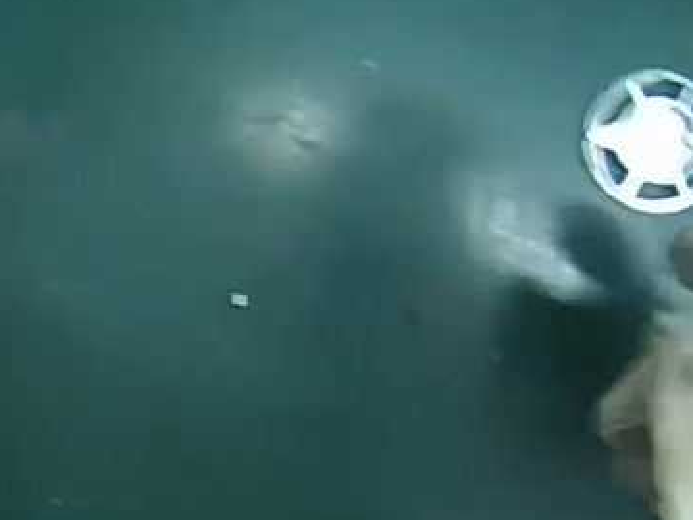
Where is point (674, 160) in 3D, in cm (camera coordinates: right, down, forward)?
(9.6, -2.9, 33.3)

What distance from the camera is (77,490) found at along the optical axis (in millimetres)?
389

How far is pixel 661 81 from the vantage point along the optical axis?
33.2 centimetres

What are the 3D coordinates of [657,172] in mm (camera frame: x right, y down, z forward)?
(91, -26, 333)

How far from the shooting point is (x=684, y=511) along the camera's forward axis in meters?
0.243

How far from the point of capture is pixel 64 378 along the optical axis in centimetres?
39.7

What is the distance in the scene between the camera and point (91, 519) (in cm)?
38.6

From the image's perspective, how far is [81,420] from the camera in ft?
1.301

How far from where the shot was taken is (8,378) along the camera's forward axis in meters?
0.393

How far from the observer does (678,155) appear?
0.333 m

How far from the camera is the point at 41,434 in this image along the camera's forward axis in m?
0.392
